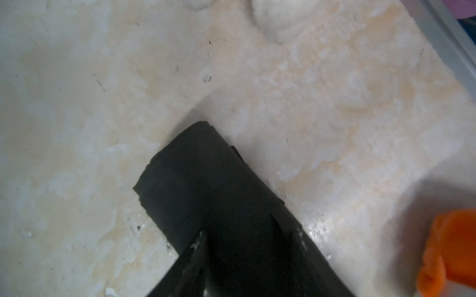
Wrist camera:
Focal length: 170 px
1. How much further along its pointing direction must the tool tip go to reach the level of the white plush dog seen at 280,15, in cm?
8.2 cm along the approach axis.
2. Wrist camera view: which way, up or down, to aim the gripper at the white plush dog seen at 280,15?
Go up to aim at the white plush dog seen at 280,15.
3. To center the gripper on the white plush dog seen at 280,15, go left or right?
From what I can see, right.
